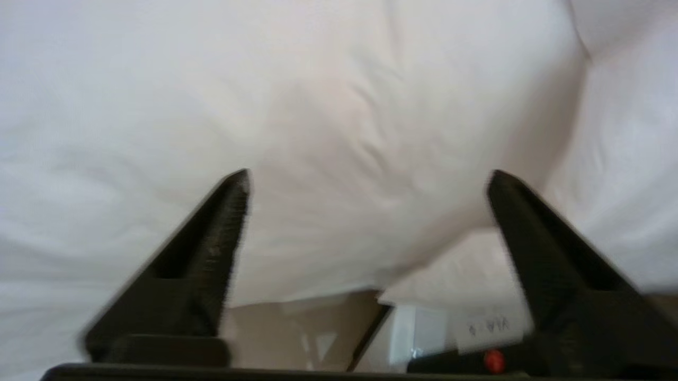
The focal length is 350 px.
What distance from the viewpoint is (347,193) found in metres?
0.307

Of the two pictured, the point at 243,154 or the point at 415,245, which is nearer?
the point at 243,154

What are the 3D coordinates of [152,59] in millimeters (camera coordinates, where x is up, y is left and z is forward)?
(96, 134, 245)

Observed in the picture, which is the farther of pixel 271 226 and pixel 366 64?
pixel 271 226

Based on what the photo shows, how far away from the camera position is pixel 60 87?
0.244 meters

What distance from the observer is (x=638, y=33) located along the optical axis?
0.233 m

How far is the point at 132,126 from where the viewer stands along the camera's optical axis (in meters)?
0.251

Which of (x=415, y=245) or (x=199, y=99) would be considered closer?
(x=199, y=99)

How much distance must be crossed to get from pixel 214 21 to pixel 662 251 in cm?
45.5

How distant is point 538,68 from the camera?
0.262m

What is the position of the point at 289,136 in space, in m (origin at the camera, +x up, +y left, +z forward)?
(0.045, 0.039, 0.267)

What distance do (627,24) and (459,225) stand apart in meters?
0.223

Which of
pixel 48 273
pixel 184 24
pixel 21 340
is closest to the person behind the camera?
pixel 184 24

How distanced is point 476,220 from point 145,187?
12.83 inches

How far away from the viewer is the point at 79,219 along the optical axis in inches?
10.71

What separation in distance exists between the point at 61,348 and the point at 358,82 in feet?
1.591

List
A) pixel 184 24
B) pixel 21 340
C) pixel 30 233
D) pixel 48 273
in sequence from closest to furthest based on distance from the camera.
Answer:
pixel 184 24, pixel 30 233, pixel 48 273, pixel 21 340

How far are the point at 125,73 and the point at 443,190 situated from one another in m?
0.276

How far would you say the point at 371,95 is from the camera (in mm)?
262

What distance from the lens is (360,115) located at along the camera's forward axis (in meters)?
0.266

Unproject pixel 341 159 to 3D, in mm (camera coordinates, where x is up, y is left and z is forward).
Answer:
(29, -1, 282)

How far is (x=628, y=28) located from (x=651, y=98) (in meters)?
0.051

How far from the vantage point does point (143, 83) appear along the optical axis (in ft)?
0.808
